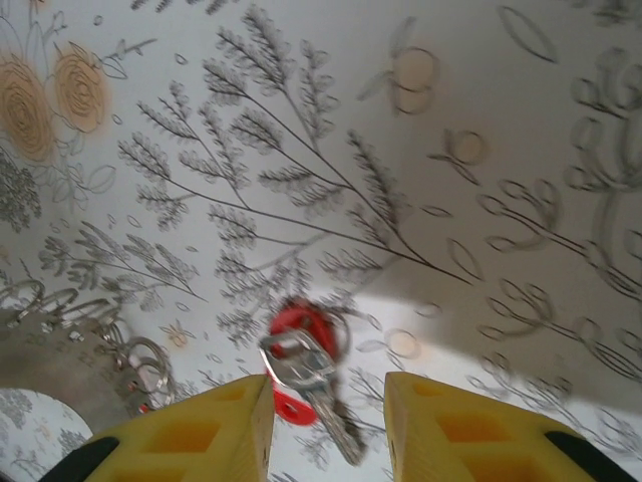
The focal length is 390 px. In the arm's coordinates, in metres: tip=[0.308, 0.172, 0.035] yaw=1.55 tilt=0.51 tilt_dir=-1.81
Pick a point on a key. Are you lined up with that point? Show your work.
Key: at (306, 371)
Where the gripper would land: (368, 339)
Gap right in the image ~ -0.019 m
Gap up in the image ~ -0.013 m
Image right, in the arm's axes = (cos(yaw), sin(yaw)) = (cos(1.55), sin(1.55)) = (0.021, 1.000)
Image up, in the arm's axes = (-sin(yaw), cos(yaw)) = (-1.000, 0.021)
Move = gap right * image right + gap up * image up = -0.019 * (0.021, 1.000) + (-0.013) * (-1.000, 0.021) = (0.013, -0.019) m
Target = tip + move = (0.308, 0.172) + (0.013, -0.019) = (0.321, 0.153) m
Length of the move = sqrt(0.013**2 + (-0.019)**2) = 0.023 m
Lined up (within 0.02 m)? 0.023 >= 0.02, so no
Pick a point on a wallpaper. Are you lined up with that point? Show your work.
Wallpaper: at (419, 168)
Where the gripper would land: (368, 339)
Gap right in the image ~ 0.012 m
Gap up in the image ~ 0.050 m
Image right, in the arm's axes = (cos(yaw), sin(yaw)) = (cos(1.55), sin(1.55)) = (0.021, 1.000)
Image up, in the arm's axes = (-sin(yaw), cos(yaw)) = (-1.000, 0.021)
Move = gap right * image right + gap up * image up = 0.012 * (0.021, 1.000) + 0.050 * (-1.000, 0.021) = (-0.050, 0.013) m
Target = tip + move = (0.308, 0.172) + (-0.050, 0.013) = (0.258, 0.185) m
Length of the move = sqrt((-0.050)**2 + 0.013**2) = 0.052 m
Lined up (within 0.02 m)? 0.052 >= 0.02, so no
